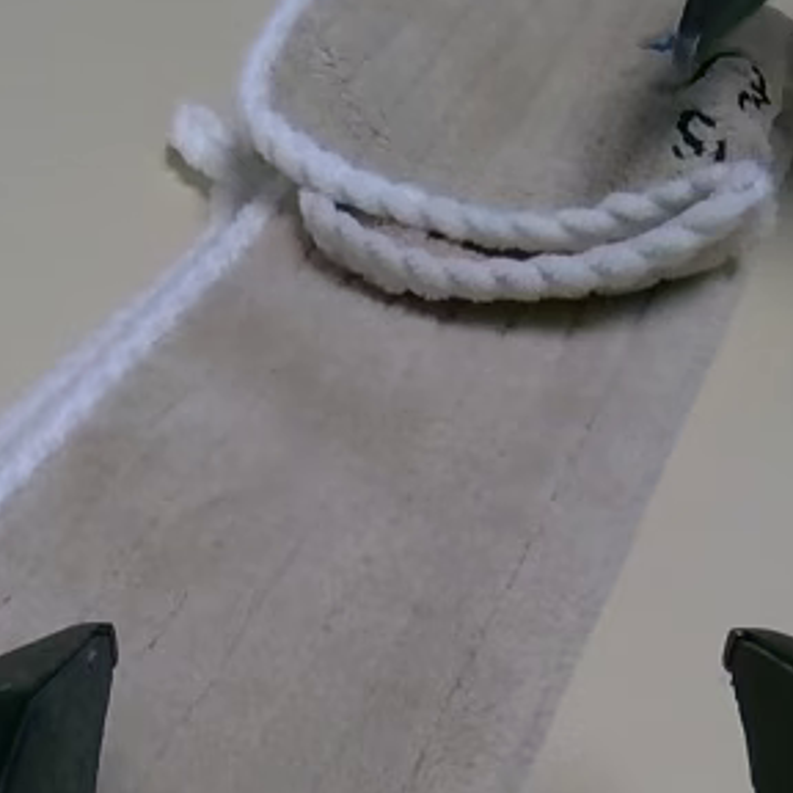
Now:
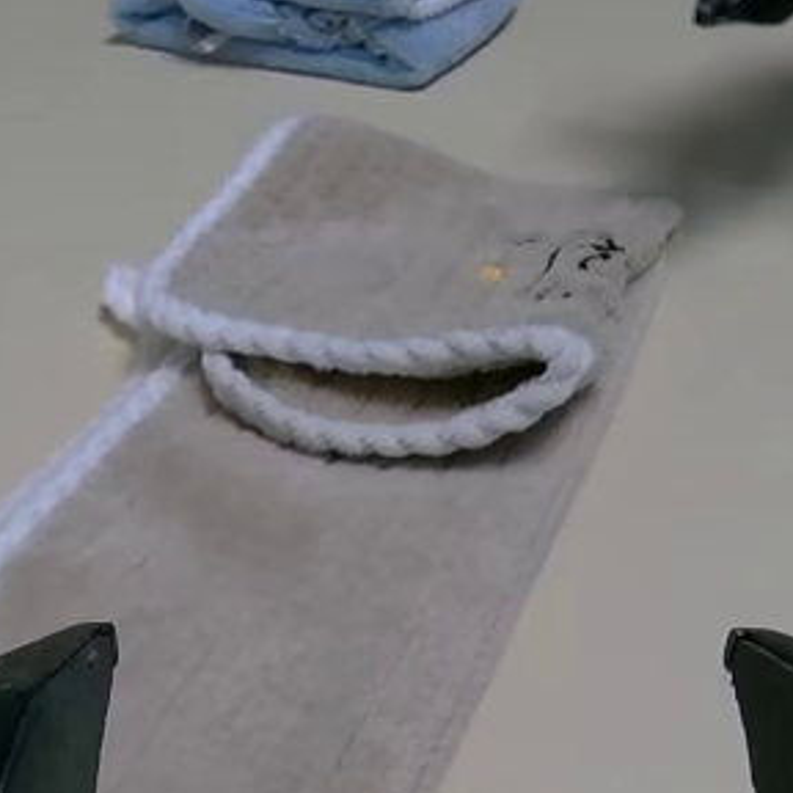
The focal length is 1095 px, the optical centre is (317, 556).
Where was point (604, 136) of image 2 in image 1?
out of view
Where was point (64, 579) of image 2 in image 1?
[141, 451]
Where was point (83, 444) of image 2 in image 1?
[159, 300]
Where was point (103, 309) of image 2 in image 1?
[171, 151]
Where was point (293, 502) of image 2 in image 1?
[396, 378]
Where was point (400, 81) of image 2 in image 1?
out of view
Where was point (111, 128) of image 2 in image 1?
out of view
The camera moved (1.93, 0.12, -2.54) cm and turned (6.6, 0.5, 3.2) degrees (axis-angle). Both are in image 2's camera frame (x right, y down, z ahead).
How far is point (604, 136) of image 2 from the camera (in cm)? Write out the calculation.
Match in image 1: out of view, so can't triangulate
Depth ≈ 41.8 cm
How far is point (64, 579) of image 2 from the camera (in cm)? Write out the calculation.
Match in image 1: (141, 451)
Lens distortion: small
Corrected for the turn = (141, 451) rotated by (-6.6, -0.5, -3.2) degrees = (130, 588)
Disparity in x = 130 − 64 = 66 px
Pixels from centre = 130 − 317 = -187 px
Depth = (focal length × move right − pixels from centre × move ahead) / disparity = (1095 × 1.93 − (-187) × (-2.54)) / 66 = (2113.35 − 474.98) / 66 = 1638.37 / 66 = 24.8 cm
